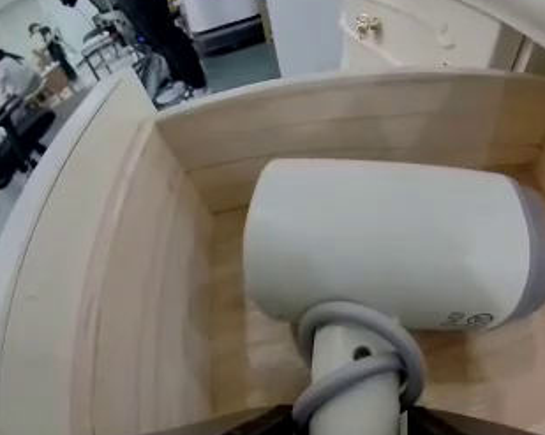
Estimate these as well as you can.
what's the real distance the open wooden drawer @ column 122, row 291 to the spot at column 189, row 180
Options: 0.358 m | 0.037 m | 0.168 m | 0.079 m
0.079 m
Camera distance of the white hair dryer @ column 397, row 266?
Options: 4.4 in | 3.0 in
3.0 in
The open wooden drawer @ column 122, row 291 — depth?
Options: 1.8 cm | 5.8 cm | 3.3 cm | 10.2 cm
10.2 cm
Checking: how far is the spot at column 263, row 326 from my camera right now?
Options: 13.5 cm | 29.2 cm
13.5 cm
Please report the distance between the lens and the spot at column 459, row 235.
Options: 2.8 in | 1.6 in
2.8 in
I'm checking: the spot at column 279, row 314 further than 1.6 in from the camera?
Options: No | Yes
Yes
